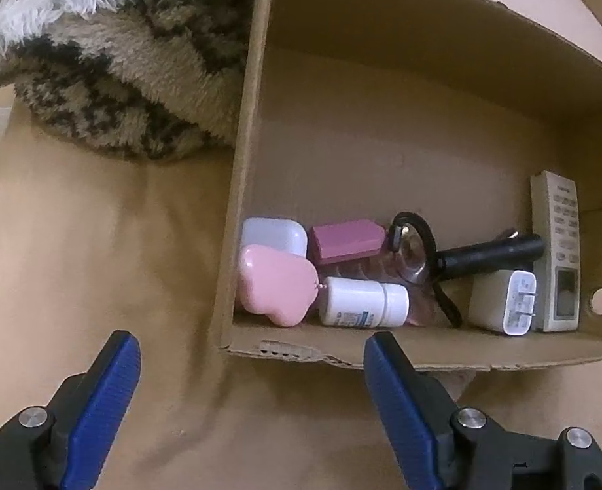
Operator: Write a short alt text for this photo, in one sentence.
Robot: A robot gripper in front of an open cardboard box of small household items.
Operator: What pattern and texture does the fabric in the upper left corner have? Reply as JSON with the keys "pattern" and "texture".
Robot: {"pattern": "dark blotches on tan", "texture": "furry"}
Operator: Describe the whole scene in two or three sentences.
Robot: An open cardboard box sits on a tan cloth-like surface, holding a mix of small items such as a white bottle, a pink object, a purple block-like object, a white plug adapter, a black-handled item and a pale remote-like device. A furry, dark-spotted fabric lies to the left of the box. Two gripper fingers with blue inner pads reach in from the bottom of the view.
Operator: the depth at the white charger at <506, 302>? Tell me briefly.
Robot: It's about 23.5 centimetres away.
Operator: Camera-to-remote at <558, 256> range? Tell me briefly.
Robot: 26.1 centimetres from the camera.
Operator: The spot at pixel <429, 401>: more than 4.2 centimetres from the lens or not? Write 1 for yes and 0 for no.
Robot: 1
